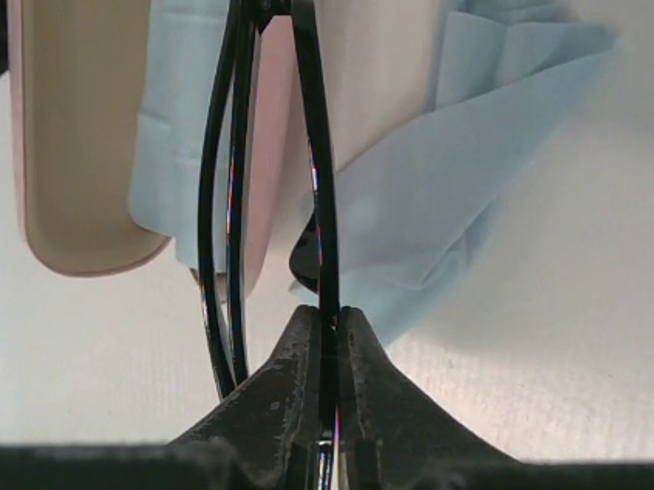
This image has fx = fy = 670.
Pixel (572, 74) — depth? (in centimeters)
17.4 cm.
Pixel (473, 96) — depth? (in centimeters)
18.8 cm.
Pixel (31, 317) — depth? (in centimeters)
36.8 cm.
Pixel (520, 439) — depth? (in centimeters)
21.3 cm.
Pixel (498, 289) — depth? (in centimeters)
20.6 cm.
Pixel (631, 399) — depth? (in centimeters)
19.0 cm.
